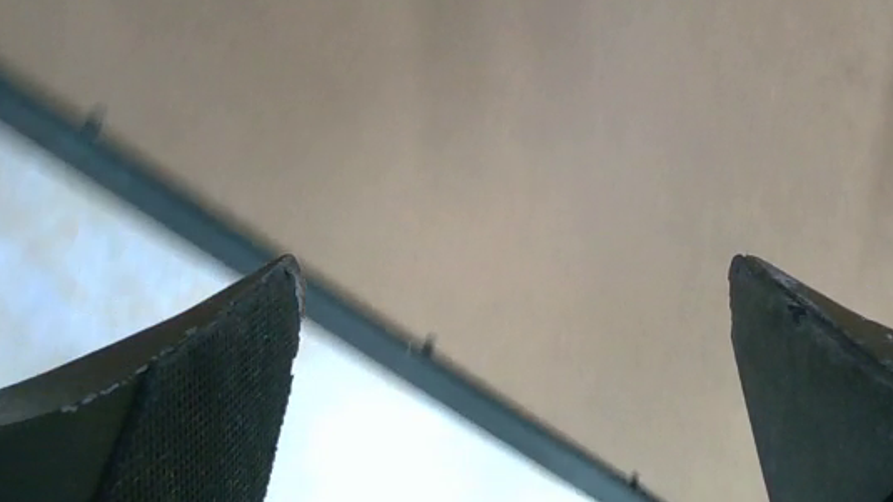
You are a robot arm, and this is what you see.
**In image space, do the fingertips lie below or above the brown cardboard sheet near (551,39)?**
below

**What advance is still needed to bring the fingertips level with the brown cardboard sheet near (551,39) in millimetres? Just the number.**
127

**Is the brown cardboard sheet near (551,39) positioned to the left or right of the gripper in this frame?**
right

